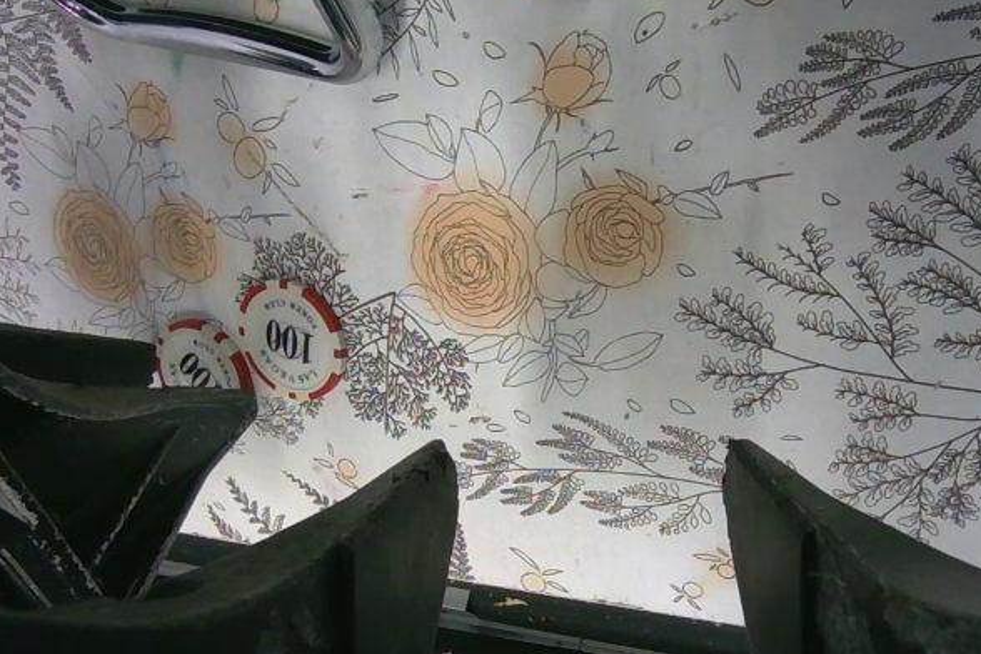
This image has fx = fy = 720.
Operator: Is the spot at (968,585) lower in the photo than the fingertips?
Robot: yes
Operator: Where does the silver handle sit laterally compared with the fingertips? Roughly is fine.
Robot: left by 10 centimeters
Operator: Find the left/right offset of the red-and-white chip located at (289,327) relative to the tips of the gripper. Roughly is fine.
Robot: left by 10 centimeters
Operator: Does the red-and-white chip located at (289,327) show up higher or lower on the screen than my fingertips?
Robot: higher
